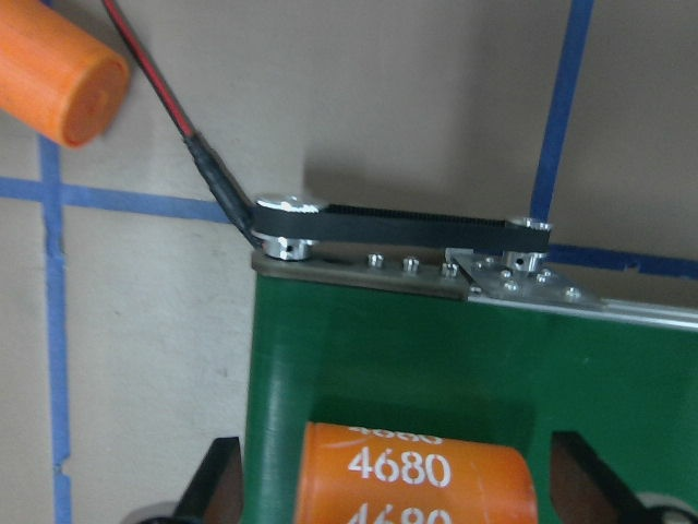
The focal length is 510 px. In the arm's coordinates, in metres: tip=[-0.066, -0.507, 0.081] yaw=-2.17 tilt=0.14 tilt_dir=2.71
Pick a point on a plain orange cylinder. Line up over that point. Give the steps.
Plain orange cylinder: pixel (63, 82)
Where the gripper would land: (382, 388)
Gap right in the image ≈ -0.120 m
Gap up in the image ≈ 0.118 m
Image right, in the arm's axes = (cos(yaw), sin(yaw)) = (cos(-2.17), sin(-2.17)) = (-0.564, -0.826)
Image up, in the arm's axes = (-sin(yaw), cos(yaw)) = (0.826, -0.564)
Move = gap right · image right + gap up · image up = -0.120 · (-0.564, -0.826) + 0.118 · (0.826, -0.564) = (0.165, 0.033) m
New position = tip + move = (-0.066, -0.507) + (0.165, 0.033) = (0.099, -0.474) m
Length of the move = √(0.165² + 0.033²) = 0.168 m
Lined up before the move (within 0.02 m)? 0.168 ≥ 0.02, so no
